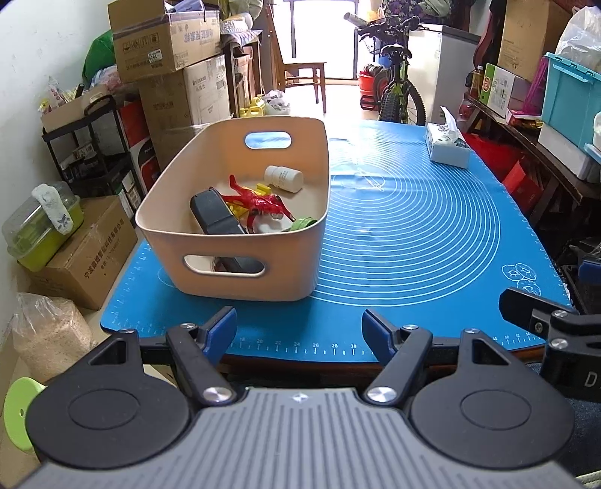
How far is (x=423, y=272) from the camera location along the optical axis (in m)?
0.34

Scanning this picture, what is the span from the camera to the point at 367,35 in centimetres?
114.4

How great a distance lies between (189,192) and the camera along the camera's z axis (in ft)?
1.24

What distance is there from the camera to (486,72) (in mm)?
912

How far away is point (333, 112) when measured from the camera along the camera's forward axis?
2.14 metres

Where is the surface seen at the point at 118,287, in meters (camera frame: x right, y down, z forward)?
(-0.260, 0.059, 0.335)

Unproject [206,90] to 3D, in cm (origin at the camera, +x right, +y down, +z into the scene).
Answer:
(-41.0, -67.6, 104.2)

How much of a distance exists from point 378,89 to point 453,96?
0.56 m

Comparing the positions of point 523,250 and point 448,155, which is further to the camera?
point 448,155

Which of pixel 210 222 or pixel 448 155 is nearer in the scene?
pixel 210 222

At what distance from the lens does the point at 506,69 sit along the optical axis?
81.3 centimetres

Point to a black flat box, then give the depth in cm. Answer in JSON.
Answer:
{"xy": [214, 216], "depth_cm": 36.6}

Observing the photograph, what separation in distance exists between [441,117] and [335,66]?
6.517 feet

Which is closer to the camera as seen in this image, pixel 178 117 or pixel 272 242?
pixel 272 242

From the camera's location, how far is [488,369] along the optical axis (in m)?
0.06

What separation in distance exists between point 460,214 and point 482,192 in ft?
0.40

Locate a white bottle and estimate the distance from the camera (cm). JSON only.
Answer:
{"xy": [284, 179], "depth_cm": 45.3}

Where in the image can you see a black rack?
(90, 151)

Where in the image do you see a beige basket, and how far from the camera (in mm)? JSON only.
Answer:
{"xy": [240, 278], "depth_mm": 277}

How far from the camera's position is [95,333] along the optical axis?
2.461ft

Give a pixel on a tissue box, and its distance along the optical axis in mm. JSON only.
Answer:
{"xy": [447, 149], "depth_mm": 530}

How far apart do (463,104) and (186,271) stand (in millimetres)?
1666

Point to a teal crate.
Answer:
(571, 98)
